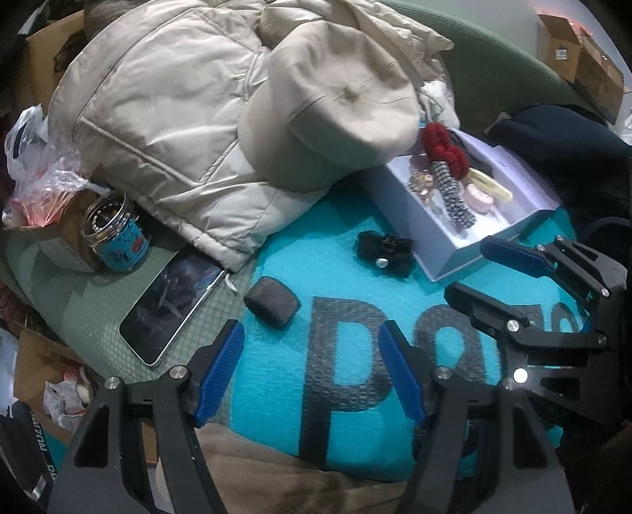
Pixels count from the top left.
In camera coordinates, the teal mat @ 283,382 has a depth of 19 cm.
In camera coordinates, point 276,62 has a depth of 18 cm.
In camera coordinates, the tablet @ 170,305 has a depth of 22 cm.
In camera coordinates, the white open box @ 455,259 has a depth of 22 cm.
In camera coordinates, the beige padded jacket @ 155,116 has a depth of 19 cm.
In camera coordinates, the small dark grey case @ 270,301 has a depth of 19 cm.
